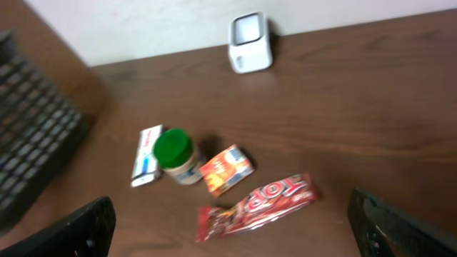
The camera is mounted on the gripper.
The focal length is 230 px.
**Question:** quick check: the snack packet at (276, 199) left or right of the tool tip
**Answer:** right

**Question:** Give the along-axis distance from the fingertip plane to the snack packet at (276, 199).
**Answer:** around 17.1 cm

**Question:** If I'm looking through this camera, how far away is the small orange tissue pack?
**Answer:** around 36.2 cm

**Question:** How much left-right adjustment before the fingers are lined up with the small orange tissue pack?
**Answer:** 0.3 cm to the right

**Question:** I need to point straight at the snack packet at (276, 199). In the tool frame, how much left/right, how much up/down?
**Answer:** 6.6 cm to the right / 14.6 cm down

